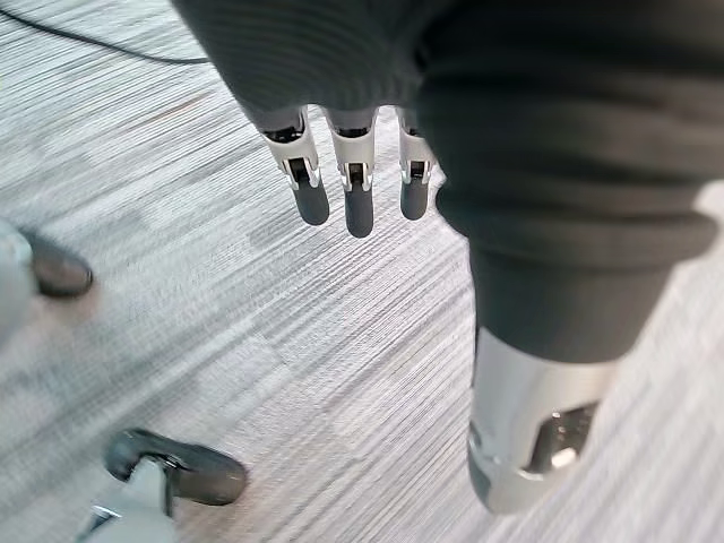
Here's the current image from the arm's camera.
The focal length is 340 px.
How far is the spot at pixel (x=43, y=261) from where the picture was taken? 0.432 m, roughly.
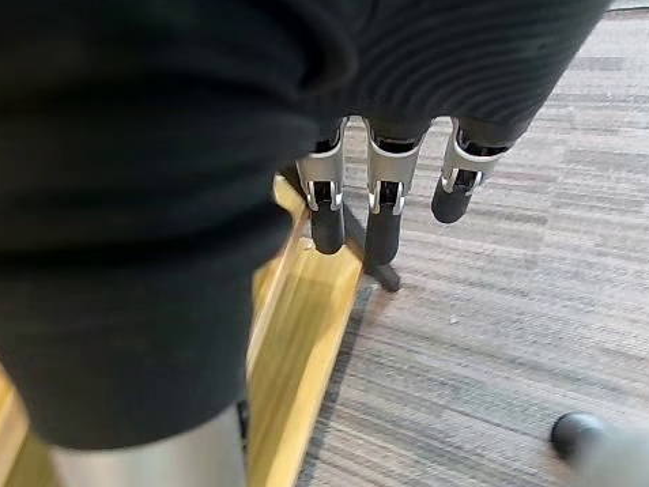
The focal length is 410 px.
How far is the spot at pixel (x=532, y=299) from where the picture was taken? 0.537 m, roughly.
